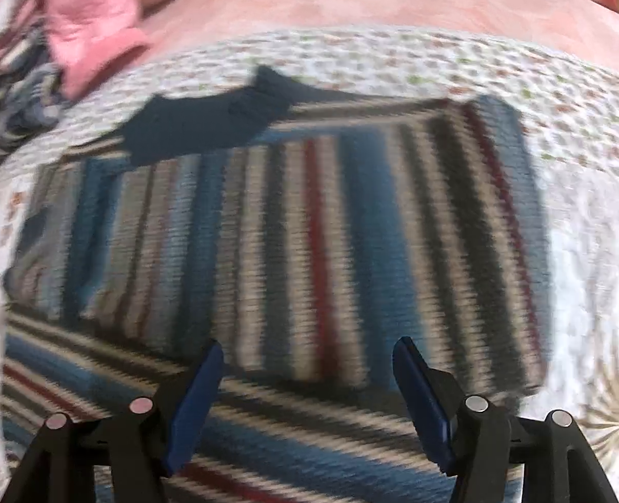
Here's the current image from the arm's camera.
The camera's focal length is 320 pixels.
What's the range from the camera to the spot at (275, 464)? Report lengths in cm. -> The camera is 14.9 centimetres from the spot at (275, 464).
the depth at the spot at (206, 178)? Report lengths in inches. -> Around 8.3 inches.
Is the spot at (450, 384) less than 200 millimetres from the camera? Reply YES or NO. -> YES.
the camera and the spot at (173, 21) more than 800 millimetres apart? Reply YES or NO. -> NO.
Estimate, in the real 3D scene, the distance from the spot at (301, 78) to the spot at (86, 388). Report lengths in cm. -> 31.8 centimetres
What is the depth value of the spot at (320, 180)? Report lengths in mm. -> Maybe 189 millimetres.
